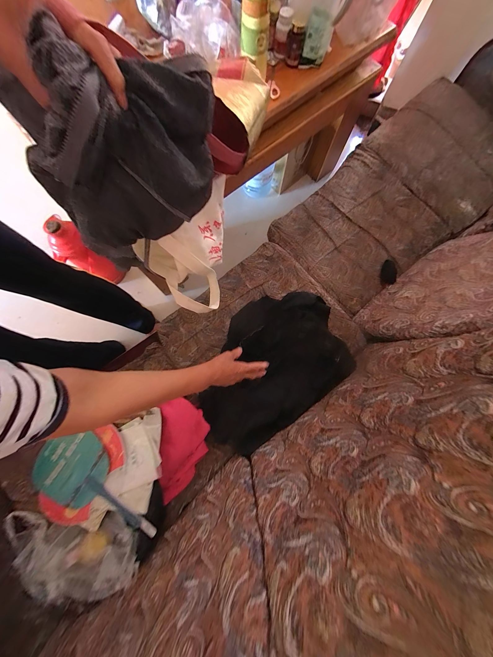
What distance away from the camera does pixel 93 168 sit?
24.9 centimetres

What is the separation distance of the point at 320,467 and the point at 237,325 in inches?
16.60

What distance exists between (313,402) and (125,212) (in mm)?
590

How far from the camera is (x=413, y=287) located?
2.244 feet

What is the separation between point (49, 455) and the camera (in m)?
0.56

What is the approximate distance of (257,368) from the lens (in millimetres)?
552

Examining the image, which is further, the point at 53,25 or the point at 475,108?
the point at 475,108

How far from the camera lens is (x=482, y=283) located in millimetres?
525

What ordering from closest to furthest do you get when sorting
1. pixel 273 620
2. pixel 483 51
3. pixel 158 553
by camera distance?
pixel 273 620
pixel 158 553
pixel 483 51

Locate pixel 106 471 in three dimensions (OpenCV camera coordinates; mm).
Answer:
(-334, 343, 542)

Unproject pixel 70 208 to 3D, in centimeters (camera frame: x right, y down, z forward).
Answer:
(-26.4, -18.0, 34.0)

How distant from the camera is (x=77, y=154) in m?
0.23

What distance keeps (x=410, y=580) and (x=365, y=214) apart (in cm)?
90.8

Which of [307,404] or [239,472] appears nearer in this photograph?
[239,472]

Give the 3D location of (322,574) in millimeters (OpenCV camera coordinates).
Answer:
(78, 255, 235)

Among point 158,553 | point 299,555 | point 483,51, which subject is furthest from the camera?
point 483,51

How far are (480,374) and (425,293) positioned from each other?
410mm

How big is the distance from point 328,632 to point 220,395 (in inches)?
18.57

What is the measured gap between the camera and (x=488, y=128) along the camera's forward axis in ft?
2.66

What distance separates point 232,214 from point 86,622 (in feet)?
4.49

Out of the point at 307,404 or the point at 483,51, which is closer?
the point at 307,404

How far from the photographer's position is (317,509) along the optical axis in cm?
32.2

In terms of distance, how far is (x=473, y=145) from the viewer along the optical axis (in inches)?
31.56
